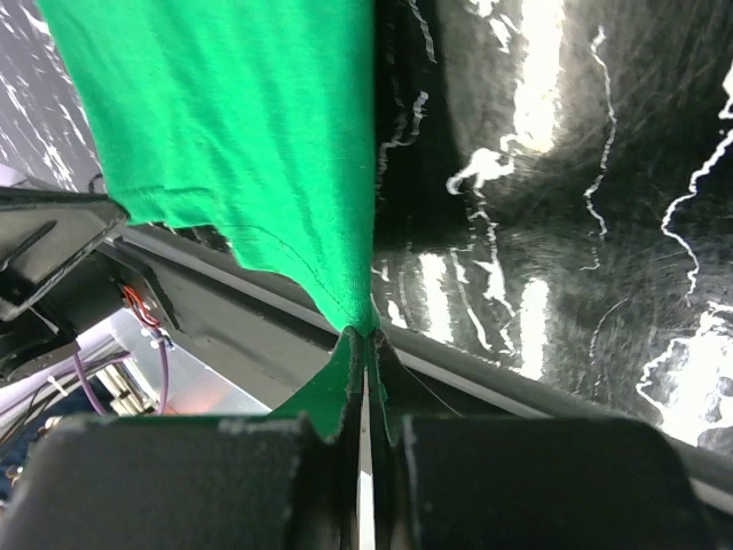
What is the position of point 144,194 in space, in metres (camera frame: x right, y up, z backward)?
(-0.127, 0.048, -0.250)

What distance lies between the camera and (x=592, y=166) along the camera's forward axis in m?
0.105

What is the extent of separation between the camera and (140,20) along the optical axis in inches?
7.12

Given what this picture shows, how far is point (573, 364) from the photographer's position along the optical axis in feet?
0.469

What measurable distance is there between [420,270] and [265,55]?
9.0 centimetres

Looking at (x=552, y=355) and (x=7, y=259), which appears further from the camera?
(x=7, y=259)

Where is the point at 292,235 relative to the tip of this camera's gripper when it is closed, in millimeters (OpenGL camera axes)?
(-31, 38, -40)

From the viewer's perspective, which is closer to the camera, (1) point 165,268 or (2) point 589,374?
(2) point 589,374

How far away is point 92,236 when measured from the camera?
264 mm

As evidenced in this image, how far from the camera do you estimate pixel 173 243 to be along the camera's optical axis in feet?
1.076

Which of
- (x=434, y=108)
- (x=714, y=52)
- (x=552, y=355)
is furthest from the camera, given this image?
(x=552, y=355)

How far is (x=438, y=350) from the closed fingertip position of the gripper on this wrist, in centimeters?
6.2

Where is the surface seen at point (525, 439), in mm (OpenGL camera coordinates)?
(11, -12, -33)

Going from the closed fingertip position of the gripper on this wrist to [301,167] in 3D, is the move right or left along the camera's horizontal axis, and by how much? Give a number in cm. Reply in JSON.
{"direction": "left", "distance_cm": 2.3}

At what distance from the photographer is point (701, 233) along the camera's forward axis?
0.098 metres

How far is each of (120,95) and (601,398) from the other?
25.0 centimetres

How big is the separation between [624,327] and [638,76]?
0.066m

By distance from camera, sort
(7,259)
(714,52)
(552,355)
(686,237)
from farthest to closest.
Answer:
1. (7,259)
2. (552,355)
3. (686,237)
4. (714,52)

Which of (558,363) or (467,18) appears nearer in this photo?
(467,18)

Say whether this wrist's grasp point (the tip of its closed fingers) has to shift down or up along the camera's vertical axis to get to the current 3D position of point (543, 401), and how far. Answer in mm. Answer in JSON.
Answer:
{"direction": "down", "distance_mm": 27}

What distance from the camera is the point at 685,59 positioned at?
0.272 feet

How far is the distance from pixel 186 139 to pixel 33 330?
0.280m

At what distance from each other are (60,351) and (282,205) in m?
0.333

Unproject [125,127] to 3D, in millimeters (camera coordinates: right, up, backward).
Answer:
(-129, 80, -234)

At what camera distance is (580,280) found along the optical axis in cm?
12.4

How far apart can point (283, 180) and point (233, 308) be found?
0.526 ft

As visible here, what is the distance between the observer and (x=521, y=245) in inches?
5.13
